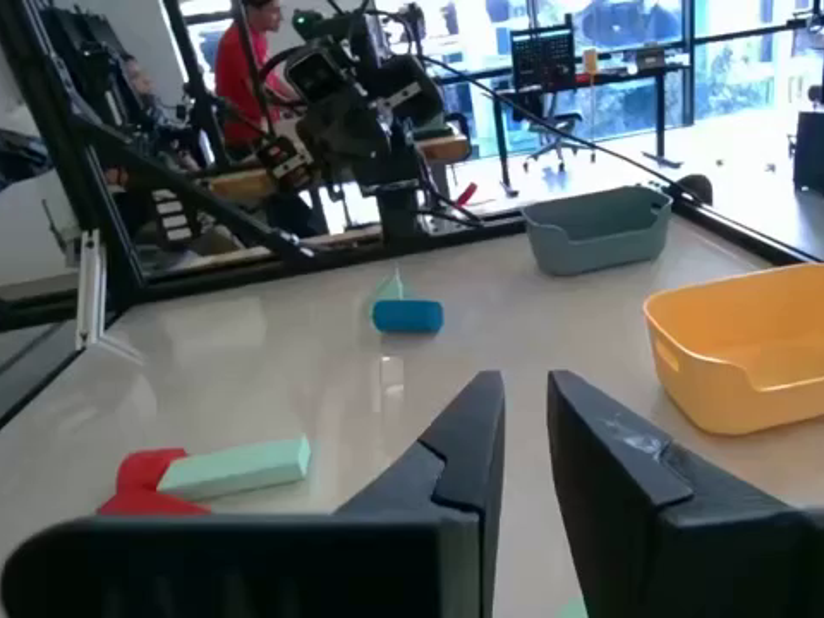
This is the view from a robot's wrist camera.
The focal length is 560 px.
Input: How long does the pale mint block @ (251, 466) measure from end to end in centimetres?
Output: about 9.4 cm
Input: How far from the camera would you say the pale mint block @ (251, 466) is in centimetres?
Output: about 35.0 cm
